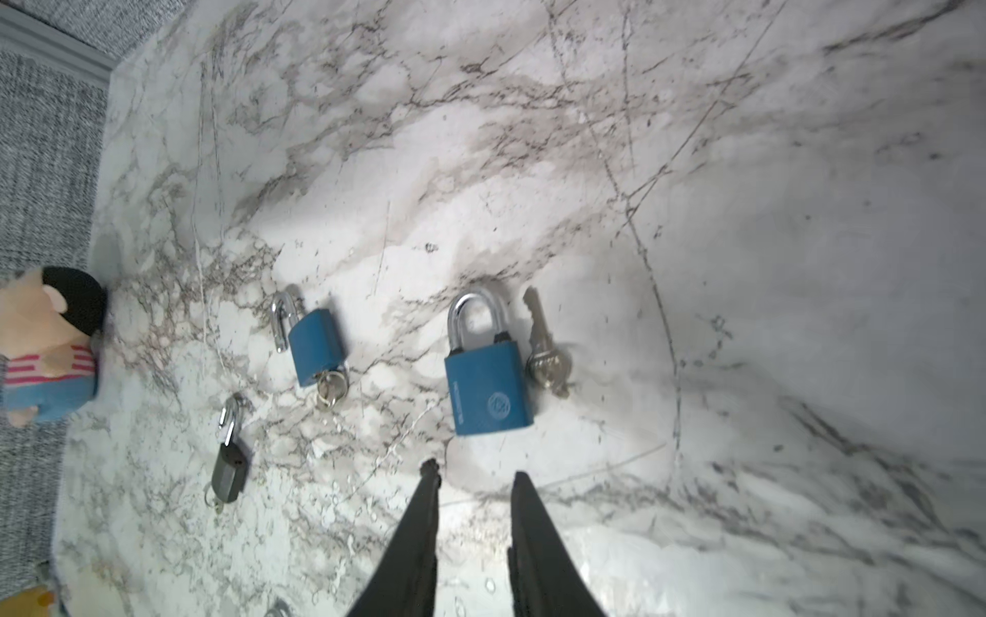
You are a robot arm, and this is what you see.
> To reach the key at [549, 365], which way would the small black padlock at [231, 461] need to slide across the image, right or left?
right
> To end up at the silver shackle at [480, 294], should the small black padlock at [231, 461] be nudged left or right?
right
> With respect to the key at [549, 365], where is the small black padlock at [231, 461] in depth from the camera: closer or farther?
farther
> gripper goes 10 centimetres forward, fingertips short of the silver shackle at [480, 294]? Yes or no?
no
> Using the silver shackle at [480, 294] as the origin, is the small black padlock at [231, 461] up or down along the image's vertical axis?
down
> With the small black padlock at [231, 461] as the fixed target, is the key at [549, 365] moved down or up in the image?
down
